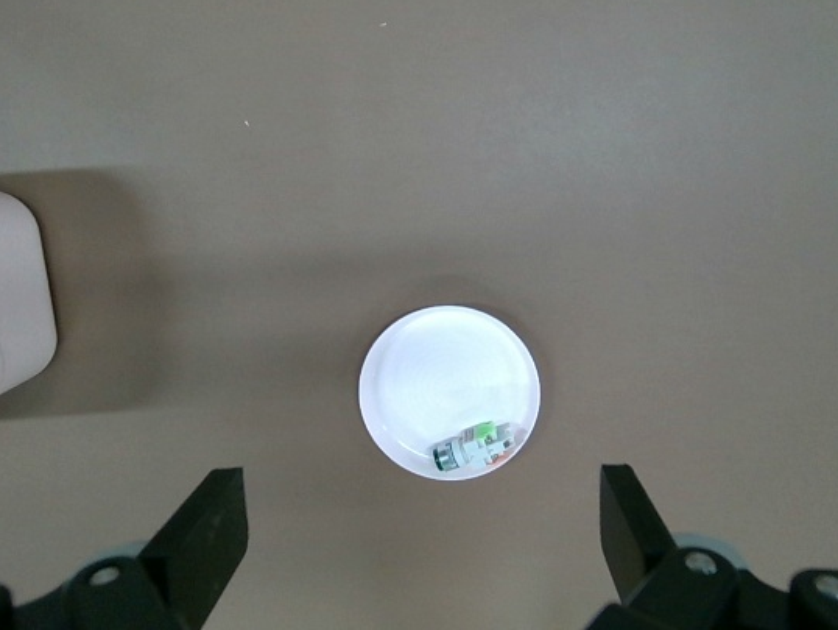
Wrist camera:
The white plate located at (413, 395): how wide (meters)? A rough figure will do. Number only.
0.18
